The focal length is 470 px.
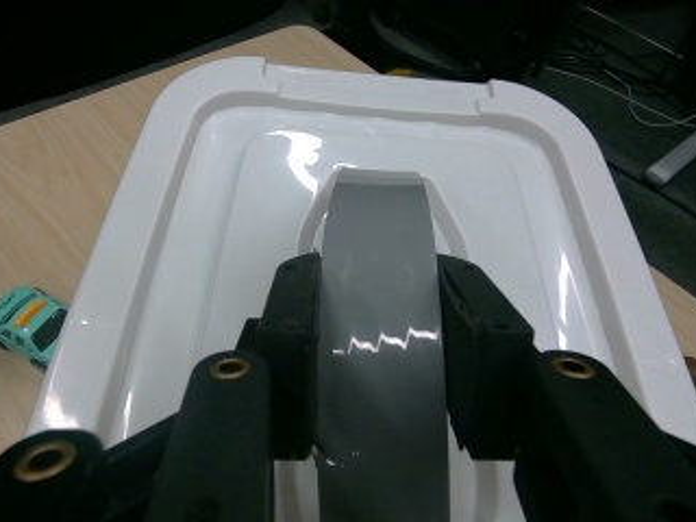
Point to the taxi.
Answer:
[25,322]

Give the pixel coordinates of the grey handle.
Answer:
(379, 283)

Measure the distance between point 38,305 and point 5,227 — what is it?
115 millimetres

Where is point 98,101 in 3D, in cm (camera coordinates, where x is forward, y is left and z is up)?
(43.9, 23.7, 15.2)

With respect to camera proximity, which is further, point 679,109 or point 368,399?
point 679,109

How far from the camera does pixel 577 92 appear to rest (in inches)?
71.83

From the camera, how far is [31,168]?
38.1 cm

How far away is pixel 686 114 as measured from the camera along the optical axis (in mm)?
1849

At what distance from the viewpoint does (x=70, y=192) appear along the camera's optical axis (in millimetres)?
376

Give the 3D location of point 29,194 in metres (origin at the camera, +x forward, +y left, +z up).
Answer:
(0.368, 0.255, 0.053)

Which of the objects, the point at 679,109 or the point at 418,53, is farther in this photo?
the point at 679,109

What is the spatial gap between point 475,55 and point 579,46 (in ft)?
2.154

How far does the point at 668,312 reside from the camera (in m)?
0.405

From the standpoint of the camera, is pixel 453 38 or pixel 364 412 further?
pixel 453 38

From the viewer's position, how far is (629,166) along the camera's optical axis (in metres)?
1.603

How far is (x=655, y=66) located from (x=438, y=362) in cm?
239.1

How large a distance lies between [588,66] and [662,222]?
32.61 inches

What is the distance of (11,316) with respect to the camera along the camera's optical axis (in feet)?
0.922

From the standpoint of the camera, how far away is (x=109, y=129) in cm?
42.1
